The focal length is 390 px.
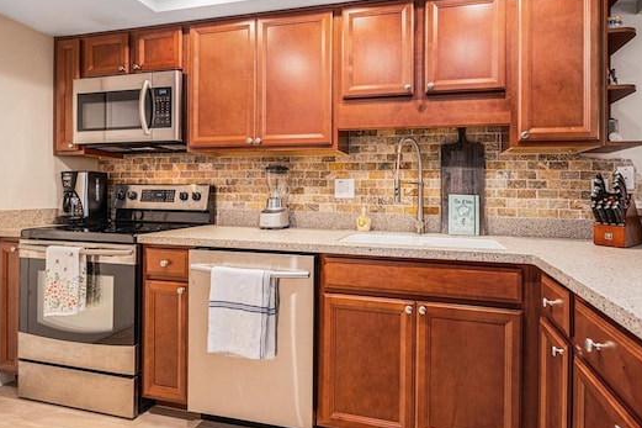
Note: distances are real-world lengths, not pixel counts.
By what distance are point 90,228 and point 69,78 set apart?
1088mm

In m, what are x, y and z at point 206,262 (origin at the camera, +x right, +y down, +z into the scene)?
(-0.55, 0.23, 1.95)

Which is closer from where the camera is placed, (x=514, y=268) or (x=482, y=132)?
(x=514, y=268)

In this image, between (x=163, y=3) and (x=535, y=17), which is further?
(x=163, y=3)

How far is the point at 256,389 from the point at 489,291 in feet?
3.82

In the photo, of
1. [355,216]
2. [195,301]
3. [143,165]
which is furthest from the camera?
[143,165]

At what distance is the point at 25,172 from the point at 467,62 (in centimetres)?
273

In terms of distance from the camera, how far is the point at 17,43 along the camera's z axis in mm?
2470

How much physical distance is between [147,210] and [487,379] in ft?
7.62

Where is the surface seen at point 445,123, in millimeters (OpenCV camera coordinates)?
(638, -460, 1904)

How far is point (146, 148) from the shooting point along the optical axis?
261cm

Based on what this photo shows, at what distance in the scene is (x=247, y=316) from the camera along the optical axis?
1.82m

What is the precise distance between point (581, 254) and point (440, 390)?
81cm

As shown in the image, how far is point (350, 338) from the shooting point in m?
1.78

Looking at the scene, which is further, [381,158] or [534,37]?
[381,158]

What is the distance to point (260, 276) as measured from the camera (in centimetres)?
181

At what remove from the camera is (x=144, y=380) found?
2130 millimetres

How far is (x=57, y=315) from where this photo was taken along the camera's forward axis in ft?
7.13

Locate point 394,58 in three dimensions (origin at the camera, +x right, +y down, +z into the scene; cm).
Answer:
(39, -81, 195)

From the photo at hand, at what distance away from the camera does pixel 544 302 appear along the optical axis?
1.43 meters

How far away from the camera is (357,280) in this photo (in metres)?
1.75

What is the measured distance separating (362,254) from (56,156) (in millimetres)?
2326

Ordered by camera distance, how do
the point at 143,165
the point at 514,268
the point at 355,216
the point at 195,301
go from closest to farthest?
1. the point at 514,268
2. the point at 195,301
3. the point at 355,216
4. the point at 143,165
